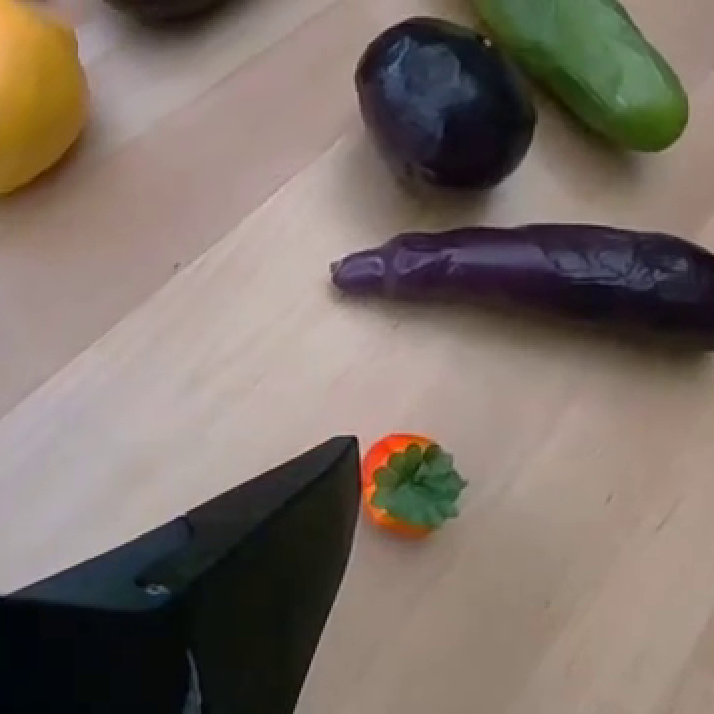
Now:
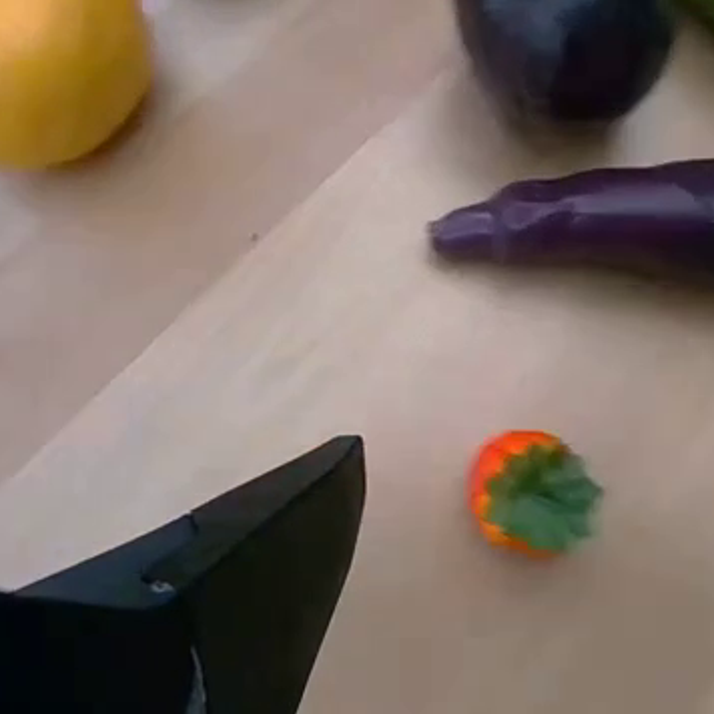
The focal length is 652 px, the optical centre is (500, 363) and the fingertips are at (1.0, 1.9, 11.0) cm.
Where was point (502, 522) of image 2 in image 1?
[385, 507]
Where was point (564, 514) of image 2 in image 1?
[435, 501]
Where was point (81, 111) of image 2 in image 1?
[25, 152]
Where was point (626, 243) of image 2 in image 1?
[492, 288]
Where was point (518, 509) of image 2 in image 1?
[399, 497]
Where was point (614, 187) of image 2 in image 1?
[484, 243]
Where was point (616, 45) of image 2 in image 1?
[487, 134]
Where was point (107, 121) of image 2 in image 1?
[46, 160]
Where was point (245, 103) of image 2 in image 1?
[173, 148]
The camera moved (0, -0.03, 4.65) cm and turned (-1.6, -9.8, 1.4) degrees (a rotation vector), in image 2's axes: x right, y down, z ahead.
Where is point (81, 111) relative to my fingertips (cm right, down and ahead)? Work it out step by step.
Match in image 1: (25, 152)
Lens distortion: small
Without the rotation = (25, 152) rotated by (1.6, 9.8, -1.4) degrees = (170, 163)
Parallax in x = 170 - 81 = 89 px
Pixels from centre = 170 - 500 = -330 px
Depth = (focal length × move right - pixels from centre × move ahead) / parallax = (652 × 0 - (-330) × 4.65) / 89 = (0 - (-1534.5)) / 89 = 1534.5 / 89 = 17.2 cm
Right of the camera ≈ -11.2 cm
Down from the camera ≈ -6.8 cm
From the fingertips = (right, down, depth) - fingertips = (-11.2, -6.8, 17.2) - (1.0, 1.9, 11.0) = (-12.2, -8.7, 6.2) cm
Would closing now pinch that exact spot? no
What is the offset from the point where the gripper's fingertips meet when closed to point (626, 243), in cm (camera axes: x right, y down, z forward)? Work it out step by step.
Match in image 1: (492, 288)
Lens distortion: small
Without the rotation = (492, 288) rotated by (1.6, 9.8, -1.4) degrees = (602, 267)
Parallax in x = 602 - 626 = -24 px
Pixels from centre = 602 - 500 = 102 px
Depth = (focal length × move right - pixels from centre × move ahead) / parallax = (652 × 0 - 102 × 4.65) / (-24) = (0 - 474.3) / (-24) = -474.3 / (-24) = 19.8 cm
Right of the camera = (x - centre x) × depth / focal length = (626 - 500) × 19.8 / 652 = 3.8 cm
Down from the camera = (y - centre y) × depth / focal length = (243 - 363) × 19.8 / 652 = -3.6 cm
From the fingertips = (right, down, depth) - fingertips = (3.8, -3.6, 19.8) - (1.0, 1.9, 11.0) = (2.8, -5.5, 8.8) cm
Would closing now pinch that exact spot? no
